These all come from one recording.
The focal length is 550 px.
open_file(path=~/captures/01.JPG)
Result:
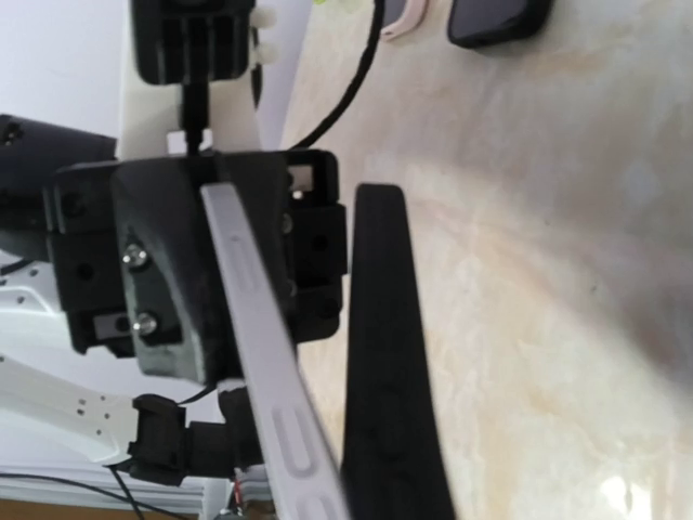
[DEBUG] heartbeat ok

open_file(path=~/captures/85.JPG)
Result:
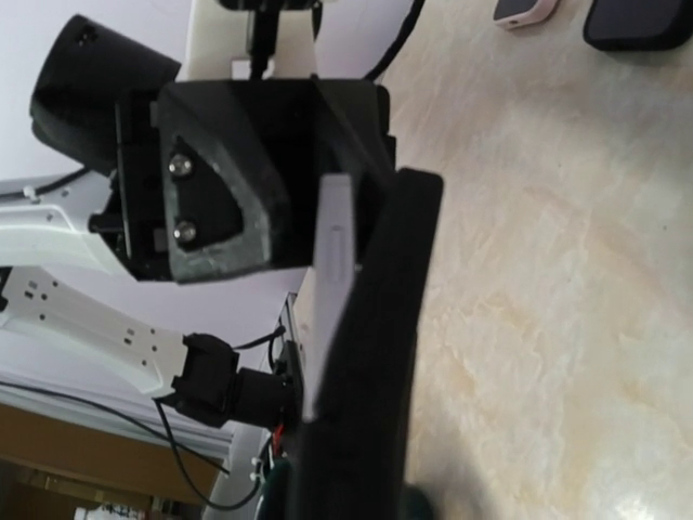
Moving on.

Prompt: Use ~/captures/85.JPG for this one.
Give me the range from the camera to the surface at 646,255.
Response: In camera coordinates, the surface at 646,255 has a depth of 21.0 cm.

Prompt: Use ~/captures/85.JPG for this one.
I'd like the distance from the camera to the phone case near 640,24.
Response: The distance from the camera to the phone case near 640,24 is 22.9 cm.

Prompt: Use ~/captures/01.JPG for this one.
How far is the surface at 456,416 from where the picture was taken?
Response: The surface at 456,416 sits 24.1 cm from the camera.

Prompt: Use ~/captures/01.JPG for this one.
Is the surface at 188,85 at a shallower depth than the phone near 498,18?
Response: Yes

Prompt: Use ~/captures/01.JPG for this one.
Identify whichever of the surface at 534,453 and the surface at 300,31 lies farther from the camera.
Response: Depth comparison of the surface at 534,453 and the surface at 300,31: the farther is the surface at 300,31.

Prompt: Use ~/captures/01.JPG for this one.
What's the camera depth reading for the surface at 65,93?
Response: From the look of it, the surface at 65,93 is 63.3 cm from the camera.

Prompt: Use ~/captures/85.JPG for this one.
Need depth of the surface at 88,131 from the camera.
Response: Measured from the camera, the surface at 88,131 is 23.4 cm away.

